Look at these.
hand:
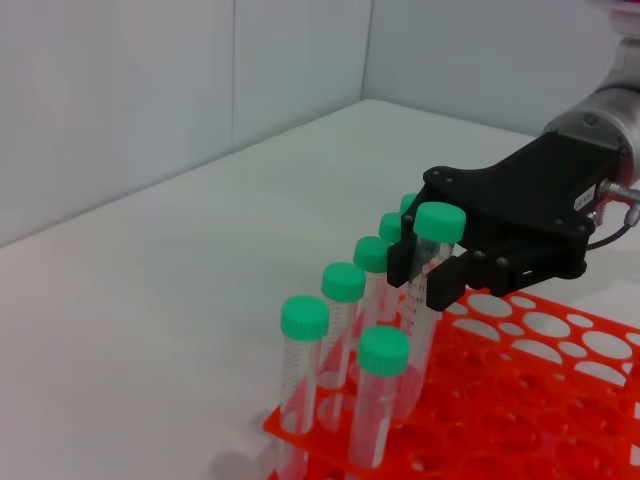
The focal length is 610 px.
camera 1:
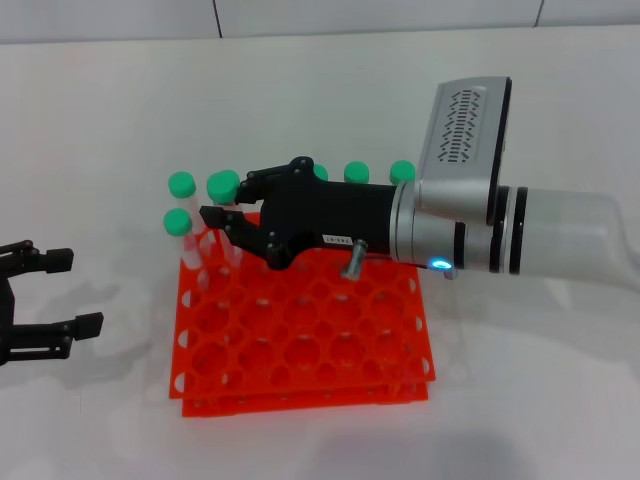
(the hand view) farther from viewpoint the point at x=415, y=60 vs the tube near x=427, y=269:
The point at x=415, y=60.
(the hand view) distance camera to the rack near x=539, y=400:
34 cm.
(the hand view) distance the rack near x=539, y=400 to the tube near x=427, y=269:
11 cm.
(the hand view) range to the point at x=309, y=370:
28 cm.
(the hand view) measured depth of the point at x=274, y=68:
79 cm.
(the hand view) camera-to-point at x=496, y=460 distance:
29 cm.
